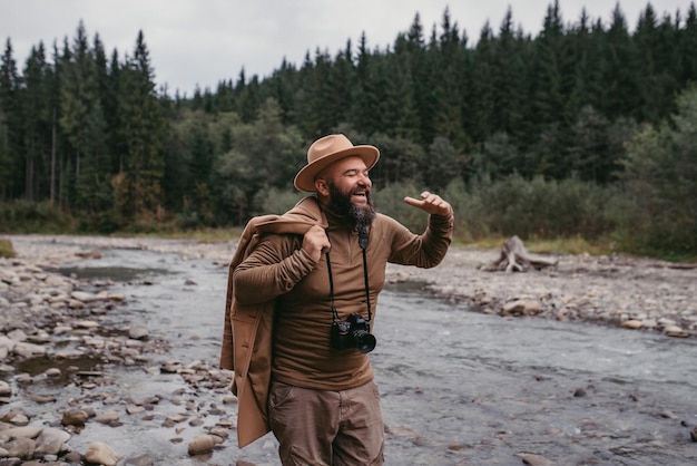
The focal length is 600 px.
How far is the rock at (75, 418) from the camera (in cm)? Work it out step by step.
Edge pixels: (61, 417), (89, 418)
Physical span ≈ 24.5 cm
Span in pixels = √((89 − 61)² + (418 − 417)²) = 28 px
Depth = focal length × physical span / span in pixels = 600 × 24.5 / 28 = 525.0 cm
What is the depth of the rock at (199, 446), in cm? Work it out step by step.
Edge pixels: (188, 445), (215, 445)
Physical span ≈ 22.0 cm
Span in pixels = 215 − 188 = 27 px
Depth = focal length × physical span / span in pixels = 600 × 22.0 / 27 = 488.9 cm
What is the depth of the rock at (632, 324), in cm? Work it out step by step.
Edge pixels: (621, 324), (643, 324)
Physical span ≈ 38.5 cm
Span in pixels = 643 − 621 = 22 px
Depth = focal length × physical span / span in pixels = 600 × 38.5 / 22 = 1050.0 cm
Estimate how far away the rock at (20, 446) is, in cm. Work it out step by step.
Edge pixels: (4, 446), (35, 446)
Physical span ≈ 23.6 cm
Span in pixels = 35 − 4 = 31 px
Depth = focal length × physical span / span in pixels = 600 × 23.6 / 31 = 456.8 cm
